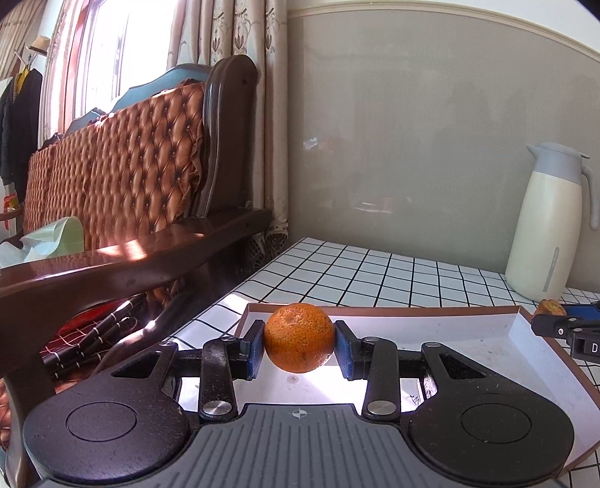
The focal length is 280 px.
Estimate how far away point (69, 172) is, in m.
0.715
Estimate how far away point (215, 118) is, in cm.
45.7
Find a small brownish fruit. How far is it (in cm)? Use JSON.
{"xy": [299, 338], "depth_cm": 12.3}
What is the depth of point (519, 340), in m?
0.257
